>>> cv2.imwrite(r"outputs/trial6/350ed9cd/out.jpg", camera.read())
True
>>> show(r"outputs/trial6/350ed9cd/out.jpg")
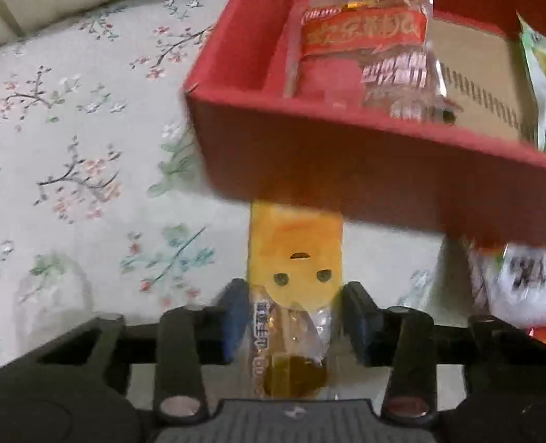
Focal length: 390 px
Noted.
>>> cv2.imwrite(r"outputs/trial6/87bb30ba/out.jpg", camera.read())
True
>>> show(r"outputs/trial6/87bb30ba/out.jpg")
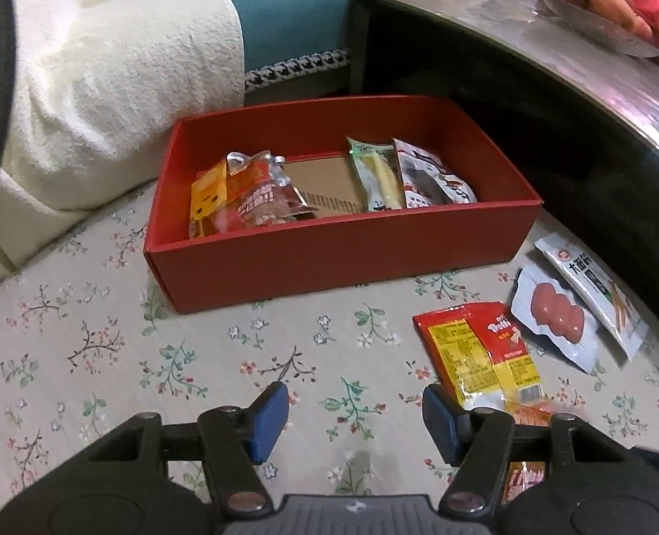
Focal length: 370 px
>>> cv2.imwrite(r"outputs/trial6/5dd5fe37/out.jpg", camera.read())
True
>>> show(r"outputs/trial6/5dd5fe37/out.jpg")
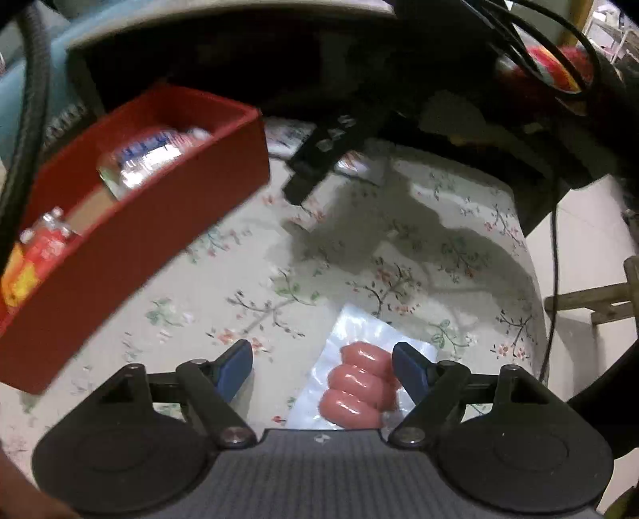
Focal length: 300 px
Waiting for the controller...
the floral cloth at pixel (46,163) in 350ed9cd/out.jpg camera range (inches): 8
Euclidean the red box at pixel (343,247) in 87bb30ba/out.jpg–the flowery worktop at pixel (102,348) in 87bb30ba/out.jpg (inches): 8
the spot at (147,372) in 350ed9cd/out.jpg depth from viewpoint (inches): 6
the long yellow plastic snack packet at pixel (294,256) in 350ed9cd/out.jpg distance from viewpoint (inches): 6
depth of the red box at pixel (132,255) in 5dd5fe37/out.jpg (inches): 7
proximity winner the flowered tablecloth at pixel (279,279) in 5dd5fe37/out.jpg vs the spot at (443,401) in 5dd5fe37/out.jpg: spot at (443,401) in 5dd5fe37/out.jpg
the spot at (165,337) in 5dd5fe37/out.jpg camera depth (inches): 7
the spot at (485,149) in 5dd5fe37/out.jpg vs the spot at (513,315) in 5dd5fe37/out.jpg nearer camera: spot at (513,315) in 5dd5fe37/out.jpg
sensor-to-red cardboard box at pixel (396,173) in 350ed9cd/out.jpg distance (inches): 5
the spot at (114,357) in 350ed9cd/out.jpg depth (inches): 3
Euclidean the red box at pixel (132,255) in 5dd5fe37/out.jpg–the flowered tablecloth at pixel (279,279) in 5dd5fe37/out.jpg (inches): 4
